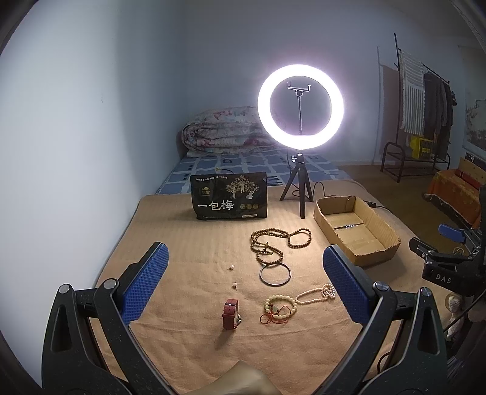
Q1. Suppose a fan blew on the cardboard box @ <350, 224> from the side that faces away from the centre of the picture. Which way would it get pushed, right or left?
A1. left

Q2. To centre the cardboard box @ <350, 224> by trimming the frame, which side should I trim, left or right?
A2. left

